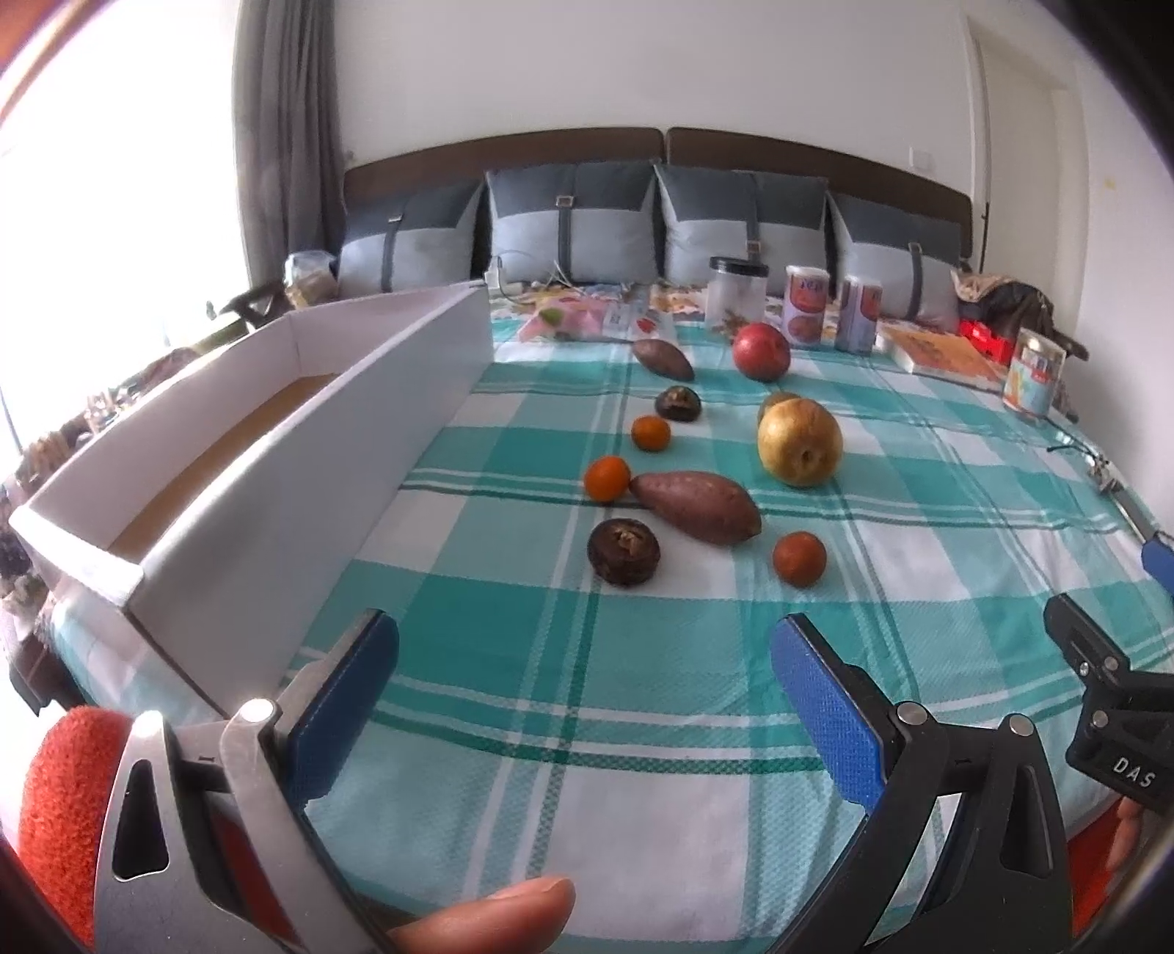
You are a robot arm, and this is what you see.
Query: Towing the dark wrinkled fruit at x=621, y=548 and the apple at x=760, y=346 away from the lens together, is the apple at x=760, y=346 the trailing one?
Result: no
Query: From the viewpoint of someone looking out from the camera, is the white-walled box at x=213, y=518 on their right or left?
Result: left
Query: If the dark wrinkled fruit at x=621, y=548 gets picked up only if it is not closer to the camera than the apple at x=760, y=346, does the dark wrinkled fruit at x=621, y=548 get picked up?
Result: no
